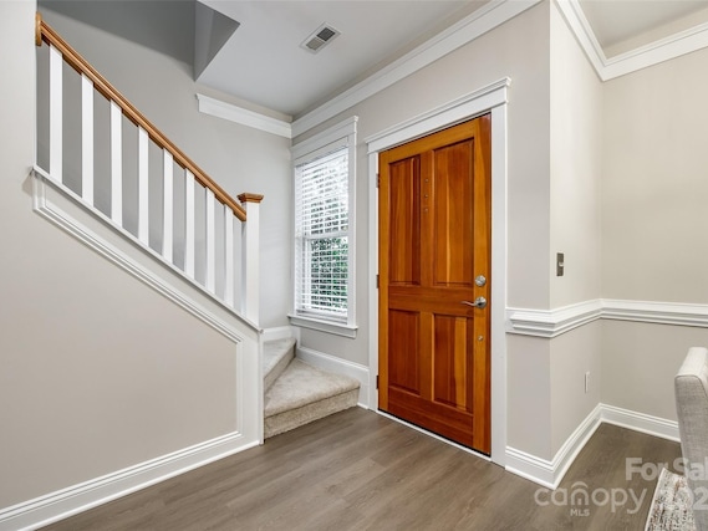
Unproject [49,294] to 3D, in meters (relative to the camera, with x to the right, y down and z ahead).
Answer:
(-1.48, 0.14, 1.67)

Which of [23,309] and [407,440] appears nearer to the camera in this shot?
[23,309]

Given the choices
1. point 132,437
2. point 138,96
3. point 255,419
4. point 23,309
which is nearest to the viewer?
point 23,309

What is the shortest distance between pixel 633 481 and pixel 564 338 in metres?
0.84

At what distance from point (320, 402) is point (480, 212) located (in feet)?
6.24

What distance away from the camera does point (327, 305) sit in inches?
138

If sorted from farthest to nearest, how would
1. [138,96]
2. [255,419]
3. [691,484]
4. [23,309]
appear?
1. [138,96]
2. [255,419]
3. [23,309]
4. [691,484]

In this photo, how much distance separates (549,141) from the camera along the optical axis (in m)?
1.93

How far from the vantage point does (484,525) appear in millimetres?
1607

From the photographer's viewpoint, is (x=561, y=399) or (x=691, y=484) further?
(x=561, y=399)

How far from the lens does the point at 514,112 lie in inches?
81.3

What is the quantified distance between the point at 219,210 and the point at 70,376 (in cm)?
232

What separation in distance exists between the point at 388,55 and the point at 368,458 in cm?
302

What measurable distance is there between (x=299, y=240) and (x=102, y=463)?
8.39 feet

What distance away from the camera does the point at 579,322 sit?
2.25 meters

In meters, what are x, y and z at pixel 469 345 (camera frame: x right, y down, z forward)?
(0.77, 0.53, 2.27)

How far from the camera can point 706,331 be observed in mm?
2303

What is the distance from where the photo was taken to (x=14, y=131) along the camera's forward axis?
1595 mm

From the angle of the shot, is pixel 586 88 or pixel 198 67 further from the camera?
pixel 198 67

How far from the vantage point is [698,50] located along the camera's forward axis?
91.4 inches

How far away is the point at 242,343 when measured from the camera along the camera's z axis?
232cm

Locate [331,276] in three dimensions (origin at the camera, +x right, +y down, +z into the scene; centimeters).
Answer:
(-23, 11, 346)

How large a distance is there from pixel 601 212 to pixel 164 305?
3268 mm
